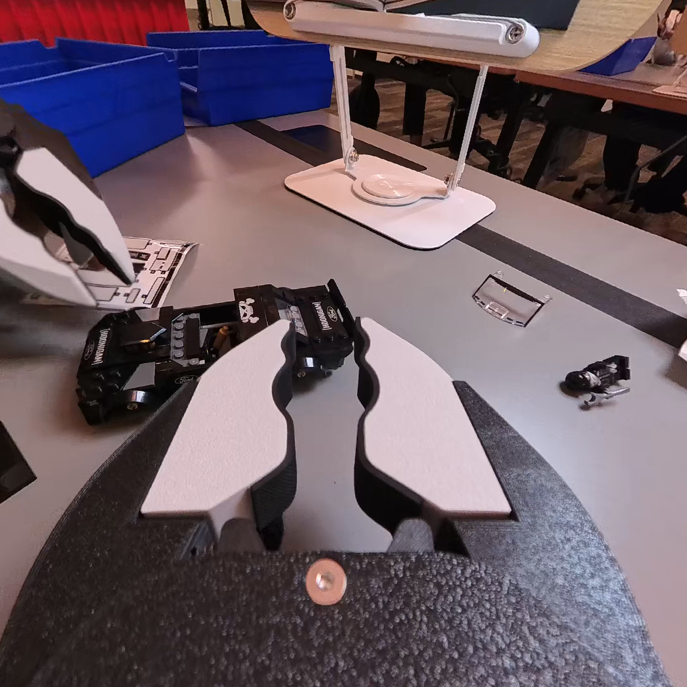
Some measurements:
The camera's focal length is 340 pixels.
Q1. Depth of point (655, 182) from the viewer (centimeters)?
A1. 168.9 centimeters

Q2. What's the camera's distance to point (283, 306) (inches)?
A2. 8.7 inches

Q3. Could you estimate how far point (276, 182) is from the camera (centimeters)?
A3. 43.1 centimeters

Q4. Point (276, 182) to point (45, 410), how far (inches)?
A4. 14.1 inches

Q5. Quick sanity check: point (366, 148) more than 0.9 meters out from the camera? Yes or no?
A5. No

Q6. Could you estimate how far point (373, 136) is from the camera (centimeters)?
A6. 58.7 centimeters

